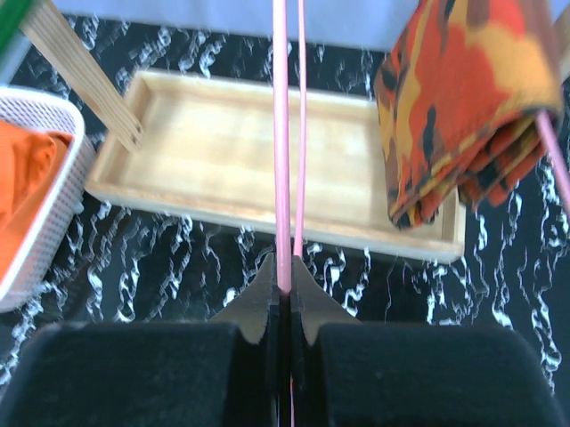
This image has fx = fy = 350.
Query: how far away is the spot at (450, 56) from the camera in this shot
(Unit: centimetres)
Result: Estimated at 27.7 cm.
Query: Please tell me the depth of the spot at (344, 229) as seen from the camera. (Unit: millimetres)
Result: Roughly 496 mm.
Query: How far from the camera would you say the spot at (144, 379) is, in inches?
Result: 1.2 in or so.
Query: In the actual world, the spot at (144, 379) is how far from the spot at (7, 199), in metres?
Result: The distance is about 0.582 m.
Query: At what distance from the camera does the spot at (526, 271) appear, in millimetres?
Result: 513 mm from the camera.
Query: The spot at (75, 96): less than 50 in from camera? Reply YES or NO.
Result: YES
